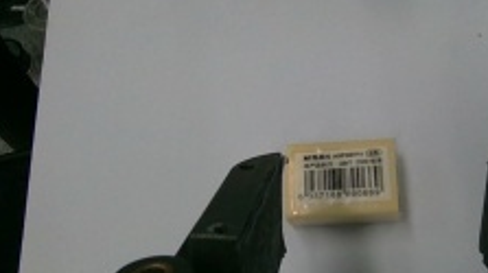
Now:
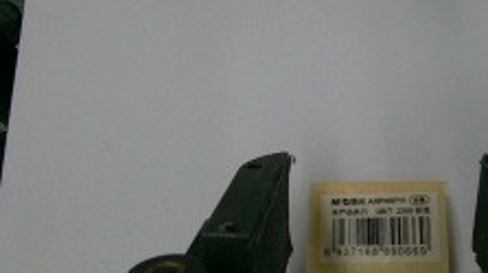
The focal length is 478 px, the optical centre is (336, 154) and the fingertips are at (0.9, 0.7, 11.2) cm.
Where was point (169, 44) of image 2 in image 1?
[170, 47]
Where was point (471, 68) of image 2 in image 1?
[419, 54]
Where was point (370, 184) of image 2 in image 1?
[335, 143]
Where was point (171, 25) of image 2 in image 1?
[171, 31]
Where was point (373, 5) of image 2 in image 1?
[336, 7]
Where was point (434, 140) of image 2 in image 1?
[389, 111]
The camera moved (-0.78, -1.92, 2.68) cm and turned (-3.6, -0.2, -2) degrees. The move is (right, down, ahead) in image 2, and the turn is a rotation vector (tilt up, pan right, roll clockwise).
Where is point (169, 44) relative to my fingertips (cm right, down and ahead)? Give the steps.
In image 1: (170, 47)
Lens distortion: small
Corrected for the turn = (170, 47) rotated by (3.6, 0.2, 2) degrees = (174, 9)
Shift in y = 9 - 44 = -35 px
Pixels from centre = 9 - 154 = -145 px
Depth = (focal length × move down - pixels from centre × move ahead) / shift = (478 × (-1.92) - (-145) × 2.68) / (-35) = (-917.76 - (-388.6)) / (-35) = -529.16 / (-35) = 15.1 cm
Right of the camera = (x - centre x) × depth / focal length = (169 - 336) × 15.1 / 478 = -5.3 cm
Down from the camera = (y - centre y) × depth / focal length = (44 - 154) × 15.1 / 478 = -3.5 cm
Offset = (right, down, depth) - fingertips = (-5.3, -3.5, 15.1) - (0.9, 0.7, 11.2) = (-6.2, -4.2, 3.9) cm
Would the fingertips close on that exact spot? no
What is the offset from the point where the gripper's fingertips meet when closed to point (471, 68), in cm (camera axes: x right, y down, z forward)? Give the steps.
In image 1: (419, 54)
Lens distortion: small
Corrected for the turn = (419, 54) rotated by (3.6, 0.2, 2) degrees = (426, 25)
Shift in x = 426 - 471 = -45 px
Pixels from centre = 426 - 336 = 90 px
Depth = (focal length × move right - pixels from centre × move ahead) / shift = (478 × (-0.78) - 90 × 2.68) / (-45) = (-372.84 - 241.2) / (-45) = -614.04 / (-45) = 13.6 cm
Right of the camera = (x - centre x) × depth / focal length = (471 - 336) × 13.6 / 478 = 3.8 cm
Down from the camera = (y - centre y) × depth / focal length = (68 - 154) × 13.6 / 478 = -2.4 cm
Offset = (right, down, depth) - fingertips = (3.8, -2.4, 13.6) - (0.9, 0.7, 11.2) = (2.9, -3.1, 2.4) cm
Would the fingertips close on that exact spot? no
